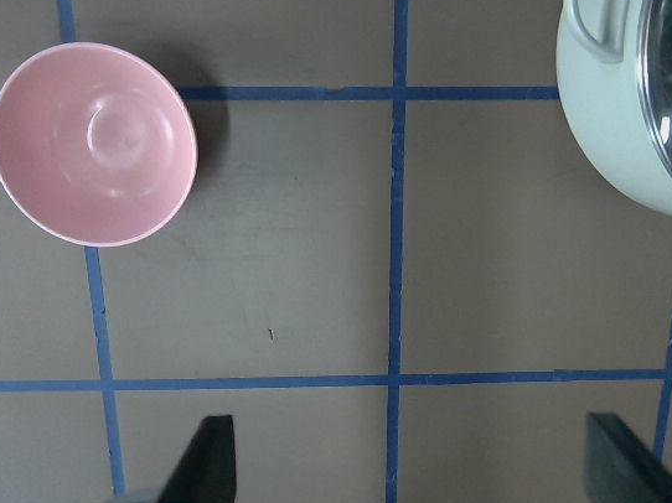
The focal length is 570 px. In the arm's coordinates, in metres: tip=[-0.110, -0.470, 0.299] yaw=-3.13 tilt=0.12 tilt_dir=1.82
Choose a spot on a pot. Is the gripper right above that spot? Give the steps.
Pot: pixel (657, 34)
Going straight down, the gripper lands at: (366, 209)
Offset right in the picture: about 0.151 m
Offset up in the picture: about 0.120 m
Picture right, in the arm's axes = (cos(yaw), sin(yaw)) = (cos(-3.13), sin(-3.13)) = (-1.000, -0.012)
Picture up, in the arm's axes = (-sin(yaw), cos(yaw)) = (0.012, -1.000)
Move = offset right * picture right + offset up * picture up = 0.151 * (-1.000, -0.012) + 0.120 * (0.012, -1.000) = (-0.150, -0.122) m
Goal = tip + move = (-0.110, -0.470) + (-0.150, -0.122) = (-0.260, -0.592) m
Distance to move = sqrt((-0.150)^2 + (-0.122)^2) = 0.193 m
Lined up (within 0.02 m)? 0.193 >= 0.02, so no
